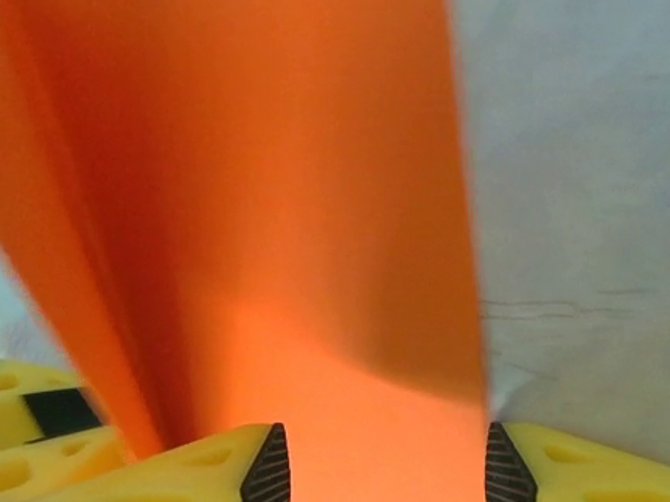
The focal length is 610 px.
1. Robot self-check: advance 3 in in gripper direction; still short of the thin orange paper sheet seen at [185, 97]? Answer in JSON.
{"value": false}
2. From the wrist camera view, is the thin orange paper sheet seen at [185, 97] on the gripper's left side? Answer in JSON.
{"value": true}
